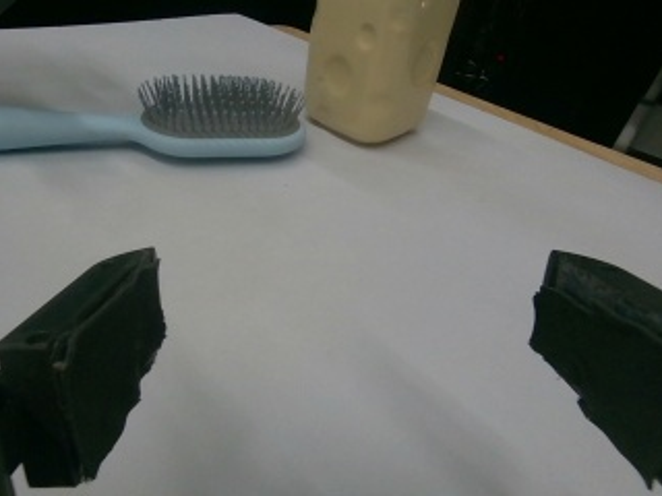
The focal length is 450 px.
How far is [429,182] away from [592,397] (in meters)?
0.252

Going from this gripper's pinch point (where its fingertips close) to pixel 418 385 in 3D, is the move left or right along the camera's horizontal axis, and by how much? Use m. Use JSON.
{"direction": "right", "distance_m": 0.034}

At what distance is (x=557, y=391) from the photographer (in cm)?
19.3

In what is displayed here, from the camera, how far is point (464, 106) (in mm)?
459

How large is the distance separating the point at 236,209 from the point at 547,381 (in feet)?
0.583

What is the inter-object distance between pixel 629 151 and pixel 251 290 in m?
1.694

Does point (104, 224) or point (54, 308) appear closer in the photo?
point (54, 308)

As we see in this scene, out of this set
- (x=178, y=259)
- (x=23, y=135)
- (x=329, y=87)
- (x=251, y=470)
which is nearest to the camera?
(x=251, y=470)

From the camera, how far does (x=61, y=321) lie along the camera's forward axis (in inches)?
2.48

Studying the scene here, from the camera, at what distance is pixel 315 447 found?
156 mm

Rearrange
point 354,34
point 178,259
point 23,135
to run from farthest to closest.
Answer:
1. point 354,34
2. point 23,135
3. point 178,259

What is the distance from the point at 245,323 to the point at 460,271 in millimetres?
120

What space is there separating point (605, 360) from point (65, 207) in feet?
0.827

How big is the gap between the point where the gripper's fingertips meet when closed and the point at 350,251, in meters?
0.133

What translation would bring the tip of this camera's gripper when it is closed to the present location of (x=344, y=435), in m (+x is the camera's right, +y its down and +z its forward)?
(0.003, 0.061, 0.048)

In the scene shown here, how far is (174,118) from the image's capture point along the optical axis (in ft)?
0.946

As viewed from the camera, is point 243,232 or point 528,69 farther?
point 528,69

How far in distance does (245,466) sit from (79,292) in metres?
0.100

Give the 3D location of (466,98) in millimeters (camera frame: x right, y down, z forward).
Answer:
(142, -158, 482)

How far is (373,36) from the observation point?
299 mm

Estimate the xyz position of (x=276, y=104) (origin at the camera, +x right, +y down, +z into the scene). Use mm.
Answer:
(-37, -97, 303)

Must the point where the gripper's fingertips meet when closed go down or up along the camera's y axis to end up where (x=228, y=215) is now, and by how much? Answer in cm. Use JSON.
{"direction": "up", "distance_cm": 2.5}

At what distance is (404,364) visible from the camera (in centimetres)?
19.1

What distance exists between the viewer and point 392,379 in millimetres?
184

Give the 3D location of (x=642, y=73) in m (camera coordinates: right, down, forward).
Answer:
(0.967, -0.545, 1.458)

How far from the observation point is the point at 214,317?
0.635ft

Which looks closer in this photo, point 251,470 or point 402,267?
point 251,470
